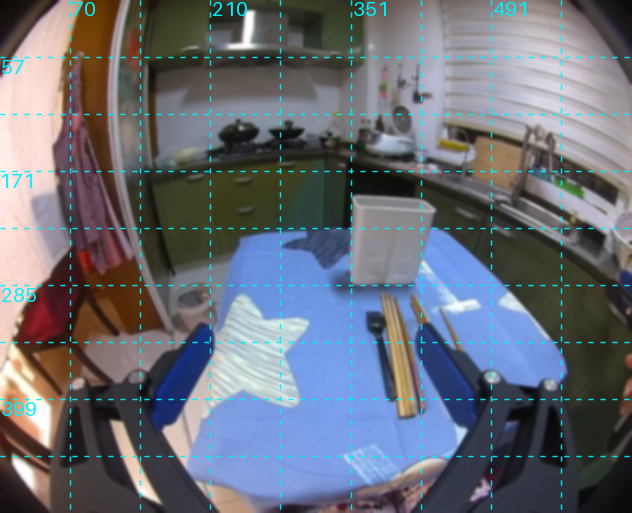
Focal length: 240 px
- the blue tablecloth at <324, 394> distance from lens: 27 cm
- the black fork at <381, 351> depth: 32 cm
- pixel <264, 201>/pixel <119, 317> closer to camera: Pixel <119, 317>
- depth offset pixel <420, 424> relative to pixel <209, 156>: -138 cm
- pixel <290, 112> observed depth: 196 cm
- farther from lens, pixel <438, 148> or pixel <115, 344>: Pixel <438, 148>
